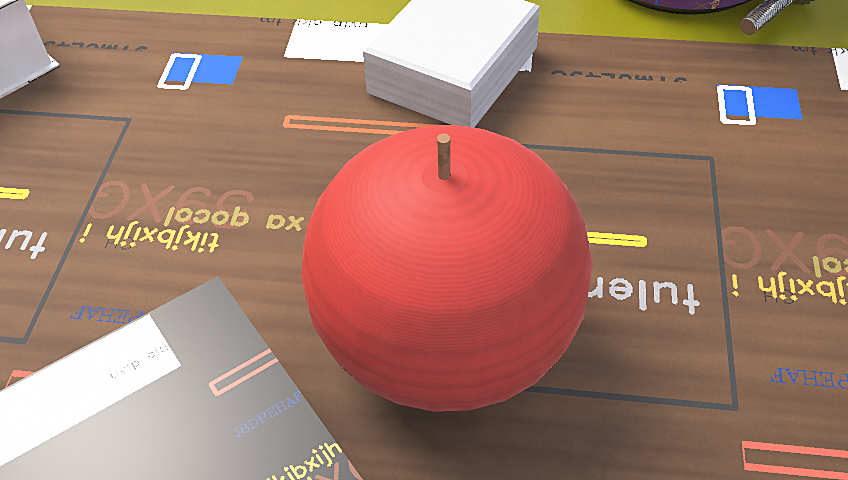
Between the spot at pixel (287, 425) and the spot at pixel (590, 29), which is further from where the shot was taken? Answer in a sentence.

The spot at pixel (590, 29) is deeper.

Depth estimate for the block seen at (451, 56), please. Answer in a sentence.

The depth is 10.5 in.

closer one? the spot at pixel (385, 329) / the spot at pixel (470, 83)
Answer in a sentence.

Pretty sure it's the spot at pixel (385, 329).

